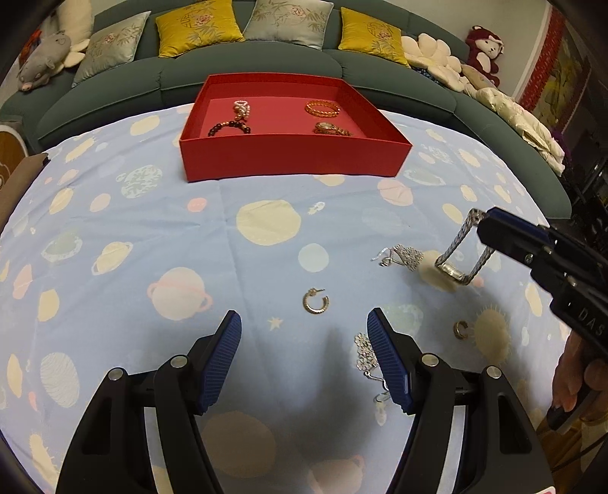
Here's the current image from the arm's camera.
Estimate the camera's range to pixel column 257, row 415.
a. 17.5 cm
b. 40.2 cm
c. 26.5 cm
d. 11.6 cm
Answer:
d.
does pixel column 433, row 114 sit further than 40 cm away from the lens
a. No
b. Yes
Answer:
b.
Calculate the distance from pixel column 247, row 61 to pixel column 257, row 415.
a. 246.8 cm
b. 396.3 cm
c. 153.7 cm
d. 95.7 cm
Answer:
d.
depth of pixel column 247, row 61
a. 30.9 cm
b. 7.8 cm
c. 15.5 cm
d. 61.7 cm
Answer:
d.
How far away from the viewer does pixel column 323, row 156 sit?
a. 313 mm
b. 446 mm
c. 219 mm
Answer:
c.
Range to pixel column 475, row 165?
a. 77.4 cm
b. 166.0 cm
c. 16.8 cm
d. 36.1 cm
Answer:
d.
